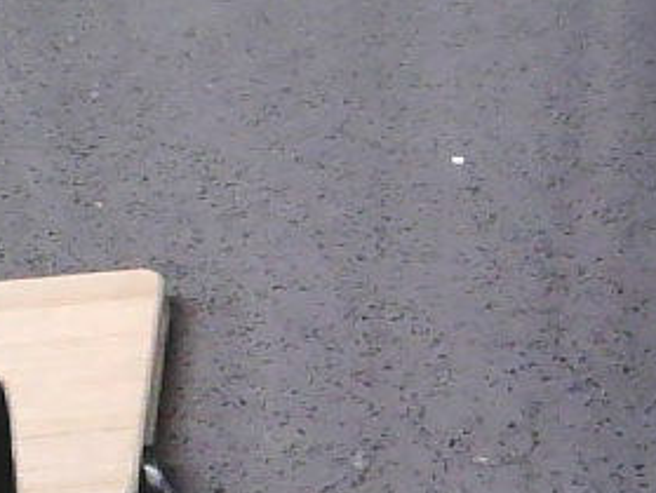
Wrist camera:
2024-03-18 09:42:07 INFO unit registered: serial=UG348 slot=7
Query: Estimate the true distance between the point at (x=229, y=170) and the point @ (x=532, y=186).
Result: 0.131 meters.
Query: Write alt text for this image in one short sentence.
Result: A pale wooden panel with a rounded corner juts in over a grey speckled surface.
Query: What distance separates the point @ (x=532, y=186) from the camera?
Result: 0.474 meters.
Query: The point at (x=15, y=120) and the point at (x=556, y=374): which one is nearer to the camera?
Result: The point at (x=556, y=374).
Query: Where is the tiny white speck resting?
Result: on the grey speckled surface
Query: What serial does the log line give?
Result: UG348
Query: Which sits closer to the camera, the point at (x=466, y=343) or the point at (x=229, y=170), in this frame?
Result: The point at (x=466, y=343).
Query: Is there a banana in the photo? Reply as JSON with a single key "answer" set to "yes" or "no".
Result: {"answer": "no"}
